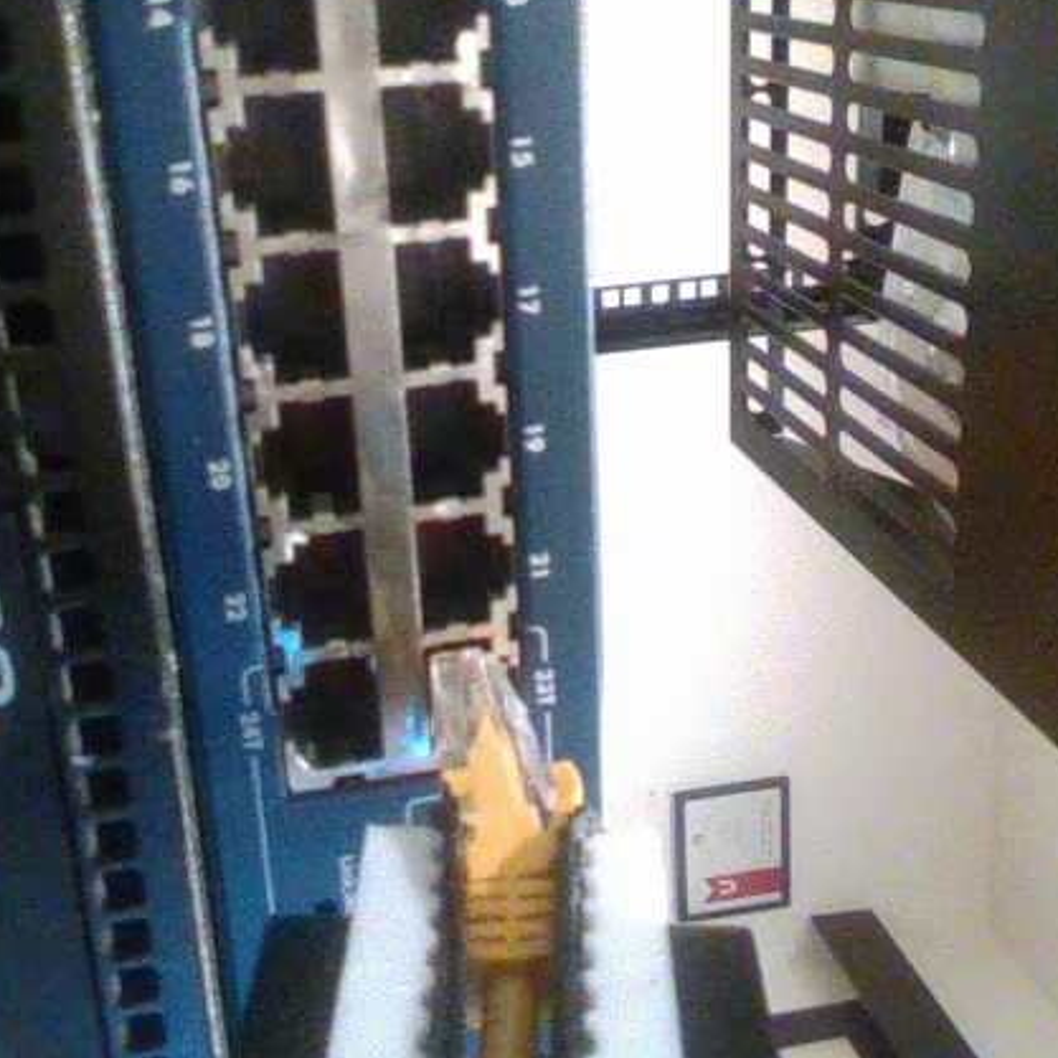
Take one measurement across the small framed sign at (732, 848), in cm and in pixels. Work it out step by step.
Real size ≈ 21.5 cm
Edges: (676, 851), (788, 846)
Size in pixels = √((788 − 676)² + (851 − 846)²) = 112 px
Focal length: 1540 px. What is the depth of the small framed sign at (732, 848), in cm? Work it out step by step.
Distance = focal length × real size ÷ size in pixels = 1540 × 21.5 ÷ 112 = 295.6 cm
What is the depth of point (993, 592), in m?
0.403
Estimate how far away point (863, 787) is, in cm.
284.2
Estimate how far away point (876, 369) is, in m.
0.462
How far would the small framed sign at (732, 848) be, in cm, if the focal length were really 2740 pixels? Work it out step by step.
Distance = focal length × real size ÷ size in pixels = 2740 × 21.5 ÷ 112 = 526.0 cm
